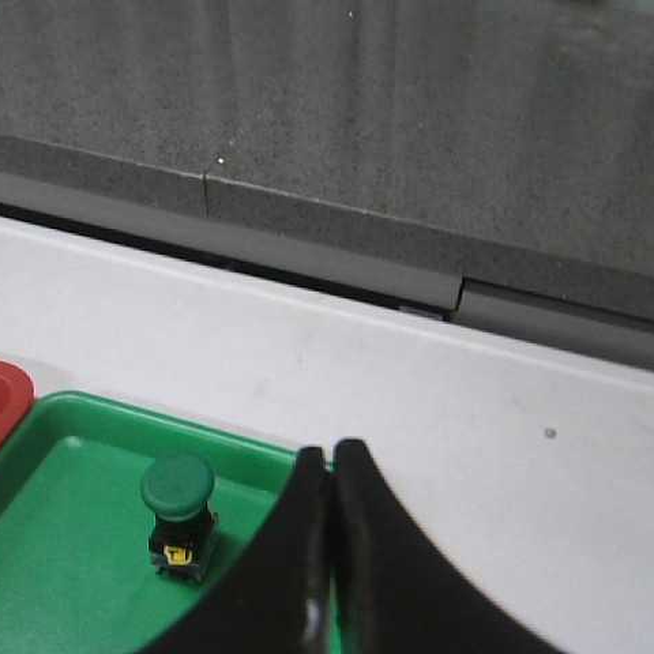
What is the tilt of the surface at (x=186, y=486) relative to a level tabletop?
4 degrees.
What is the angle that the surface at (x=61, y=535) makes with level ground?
2 degrees.
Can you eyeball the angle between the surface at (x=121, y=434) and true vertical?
23 degrees.
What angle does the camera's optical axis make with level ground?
43 degrees.
